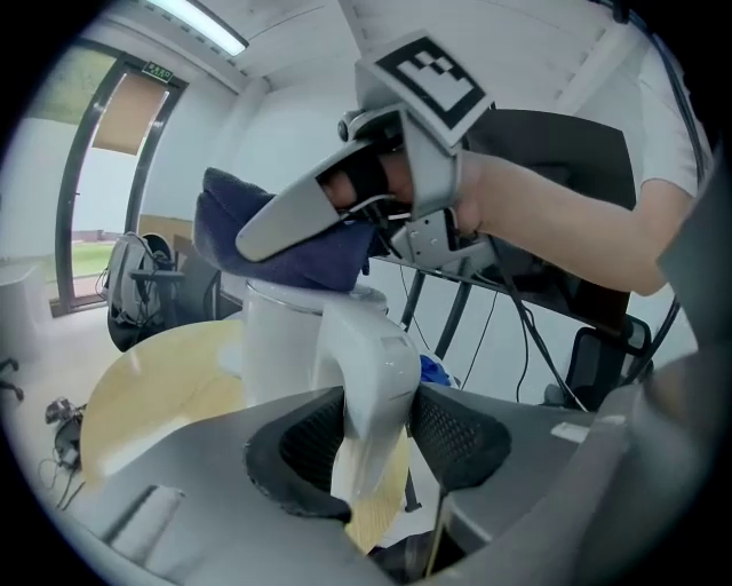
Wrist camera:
- Give me the depth of the kettle at pixel x=281, y=342. Round it.
- 10 centimeters
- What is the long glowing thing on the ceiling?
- A light fixture
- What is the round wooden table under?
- The white kettle-like container
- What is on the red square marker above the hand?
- The marker is black and white, not red
- Please estimate how far the kettle at pixel x=281, y=342 lies from the spot at x=222, y=204. Round it.
- 12 centimeters
